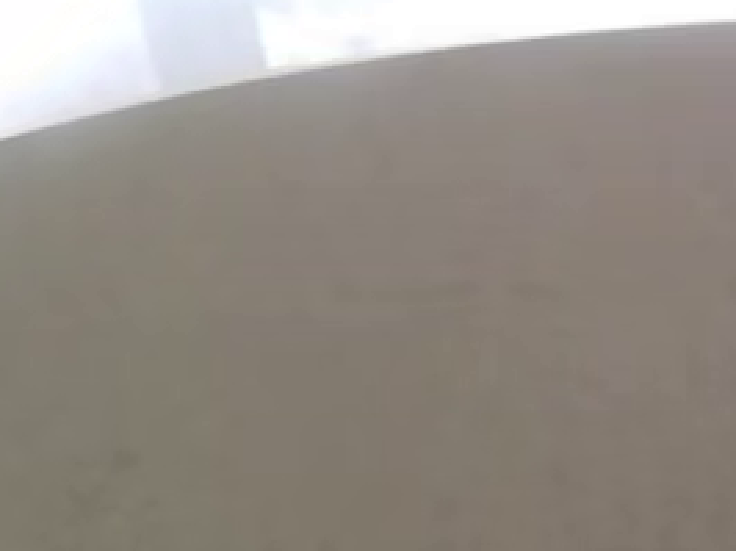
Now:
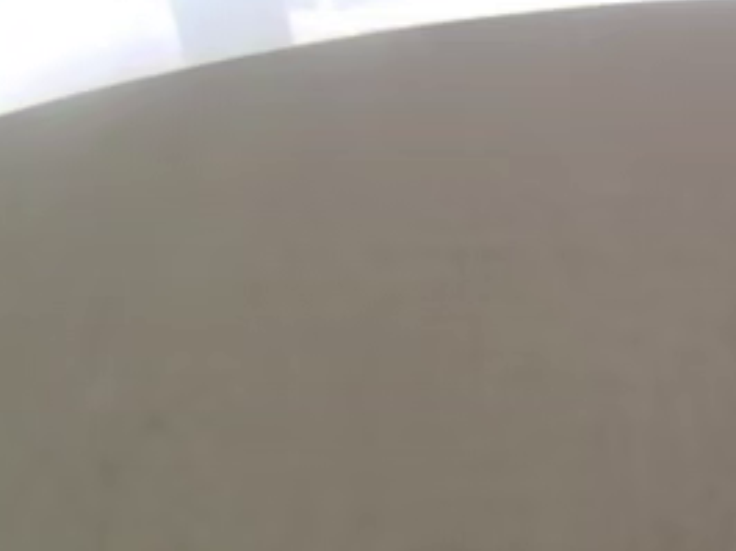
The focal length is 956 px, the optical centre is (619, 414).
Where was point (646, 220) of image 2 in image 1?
[615, 245]
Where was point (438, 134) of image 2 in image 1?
[409, 161]
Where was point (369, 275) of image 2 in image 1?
[341, 302]
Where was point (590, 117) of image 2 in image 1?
[560, 143]
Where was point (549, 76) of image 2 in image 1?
[520, 102]
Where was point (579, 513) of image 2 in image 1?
[549, 539]
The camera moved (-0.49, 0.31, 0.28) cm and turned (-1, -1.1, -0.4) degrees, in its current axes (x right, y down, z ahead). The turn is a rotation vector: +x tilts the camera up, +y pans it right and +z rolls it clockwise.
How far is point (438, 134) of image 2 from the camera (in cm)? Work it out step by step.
Same point in image 1: (409, 161)
Lens distortion: too large to triangulate
Depth by eye ≈ 40.4 cm
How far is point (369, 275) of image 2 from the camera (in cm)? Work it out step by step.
Same point in image 1: (341, 302)
Lens distortion: too large to triangulate
Depth by eye ≈ 36.7 cm
